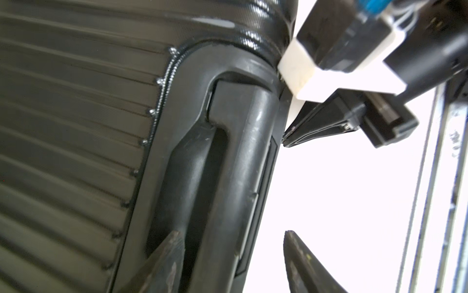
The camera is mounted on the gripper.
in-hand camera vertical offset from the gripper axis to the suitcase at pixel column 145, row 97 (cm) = up 6.6
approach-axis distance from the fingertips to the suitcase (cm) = 4.7
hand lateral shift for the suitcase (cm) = left 5.8
